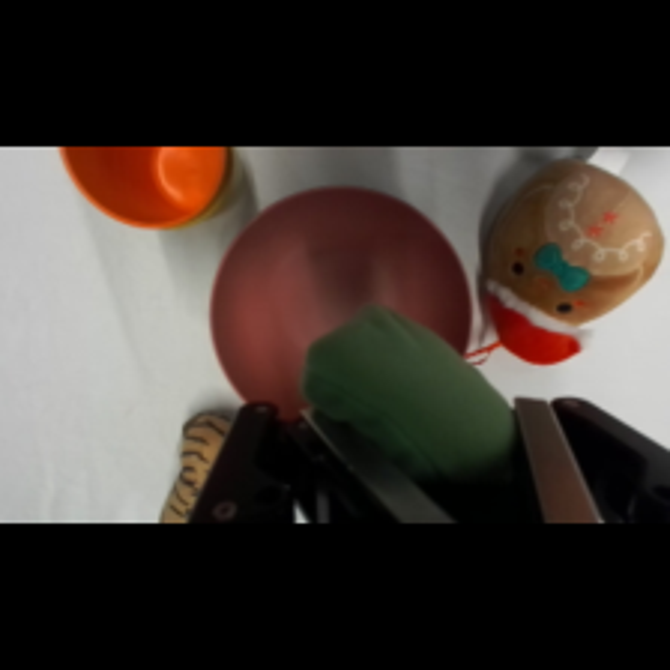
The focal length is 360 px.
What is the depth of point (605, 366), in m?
0.319
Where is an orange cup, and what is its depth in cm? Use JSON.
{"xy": [151, 180], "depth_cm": 25.1}
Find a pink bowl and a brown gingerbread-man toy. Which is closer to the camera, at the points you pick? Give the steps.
Pink bowl: at (330, 285), depth: about 28.8 cm
Brown gingerbread-man toy: at (575, 246), depth: about 22.2 cm
Comparison: 22.2 < 28.8
Closer to the camera: brown gingerbread-man toy
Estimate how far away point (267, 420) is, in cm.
10.9
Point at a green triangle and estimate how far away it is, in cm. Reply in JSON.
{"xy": [411, 396], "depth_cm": 10.1}
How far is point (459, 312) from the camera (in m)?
0.251
